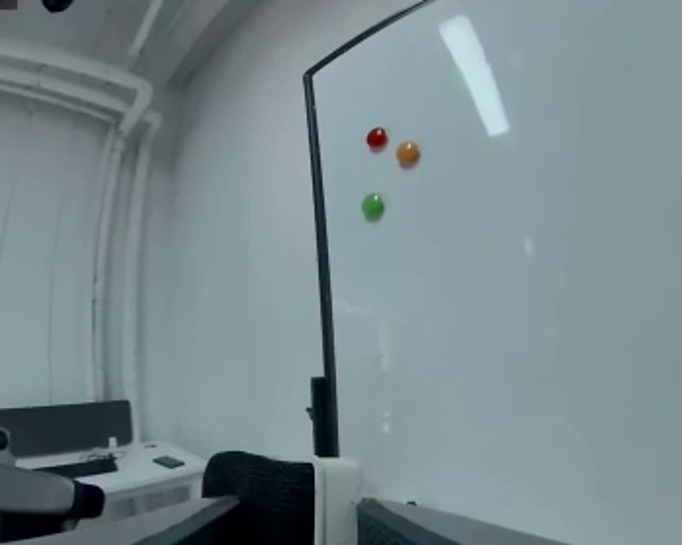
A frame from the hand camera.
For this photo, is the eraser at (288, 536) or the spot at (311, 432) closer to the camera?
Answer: The eraser at (288, 536)
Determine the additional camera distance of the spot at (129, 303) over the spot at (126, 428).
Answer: 298 millimeters
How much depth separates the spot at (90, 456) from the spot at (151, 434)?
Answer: 391 millimeters
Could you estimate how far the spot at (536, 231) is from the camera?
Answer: 280 millimeters
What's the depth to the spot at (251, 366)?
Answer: 1040 millimeters
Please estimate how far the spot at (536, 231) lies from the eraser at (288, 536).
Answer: 326 millimeters
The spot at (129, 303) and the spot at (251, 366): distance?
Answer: 955 millimeters
